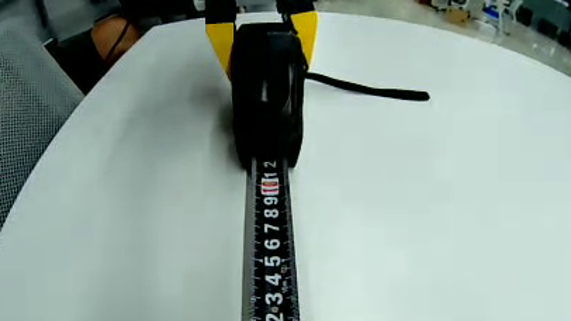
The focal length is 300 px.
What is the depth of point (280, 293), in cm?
13.5
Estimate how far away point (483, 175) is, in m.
0.206
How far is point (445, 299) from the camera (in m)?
0.144
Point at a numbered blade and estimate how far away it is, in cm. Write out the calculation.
Pixel: (270, 273)
Edge pixels: (246, 264), (294, 264)
Span in pixels = 294 - 246 = 48 px
Physical span ~ 2.4 cm
Distance = focal length * physical span / span in pixels = 300 * 2.4 / 48 = 15.0 cm
